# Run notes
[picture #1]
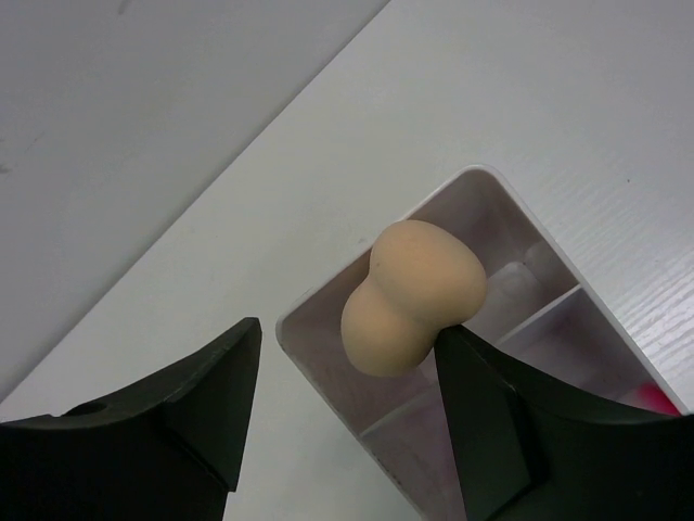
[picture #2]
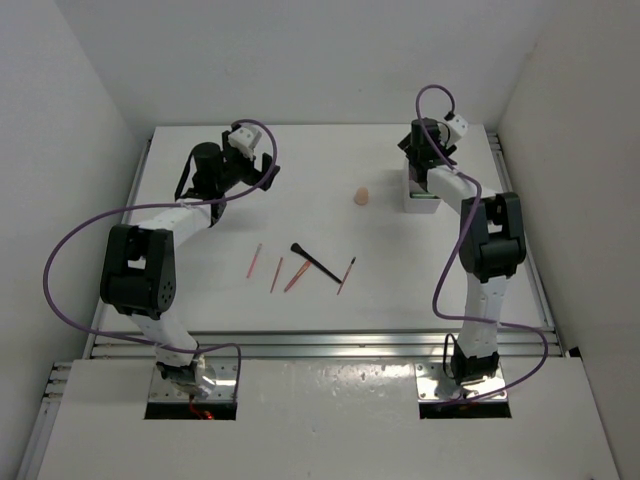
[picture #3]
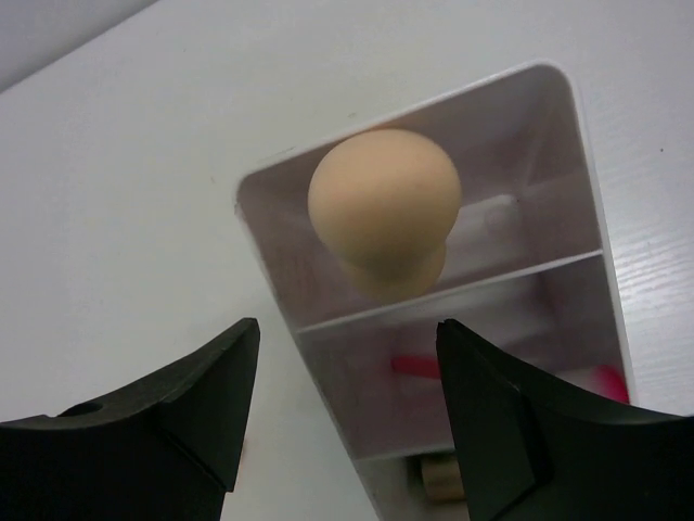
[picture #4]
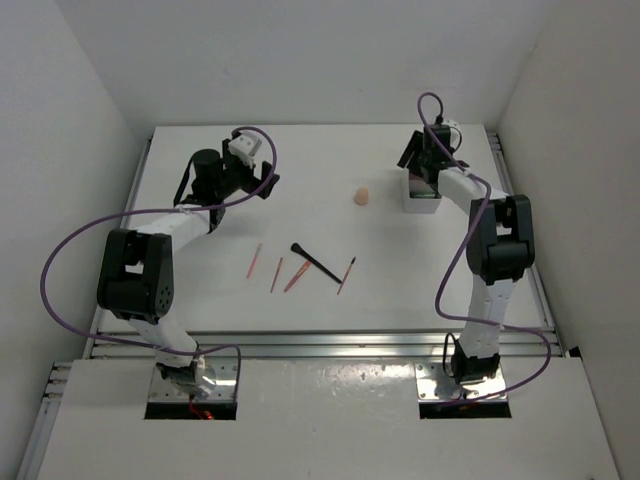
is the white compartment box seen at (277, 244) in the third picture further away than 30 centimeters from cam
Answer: Nope.
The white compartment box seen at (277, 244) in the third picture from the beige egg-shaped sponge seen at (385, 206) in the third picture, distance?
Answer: Best guess: 5.0 centimeters.
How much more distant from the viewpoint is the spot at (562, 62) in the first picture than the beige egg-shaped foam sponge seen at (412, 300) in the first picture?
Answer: 13.9 centimeters behind.
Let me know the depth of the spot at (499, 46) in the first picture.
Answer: Roughly 28.1 centimeters from the viewpoint.
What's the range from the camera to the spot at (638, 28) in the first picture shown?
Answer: Maybe 24.6 centimeters.
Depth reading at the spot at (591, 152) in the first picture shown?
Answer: 24.5 centimeters.
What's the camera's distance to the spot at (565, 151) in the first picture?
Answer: Estimated at 25.1 centimeters.
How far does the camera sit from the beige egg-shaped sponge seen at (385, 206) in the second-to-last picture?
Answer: It's roughly 10.2 centimeters from the lens.
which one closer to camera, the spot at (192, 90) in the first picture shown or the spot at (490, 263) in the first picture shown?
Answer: The spot at (490, 263) in the first picture shown, I think.
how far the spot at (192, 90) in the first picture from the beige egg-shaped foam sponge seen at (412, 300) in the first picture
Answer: About 26.0 centimeters, straight-line.
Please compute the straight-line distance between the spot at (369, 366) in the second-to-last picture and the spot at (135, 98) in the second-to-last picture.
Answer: I get 25.7 centimeters.
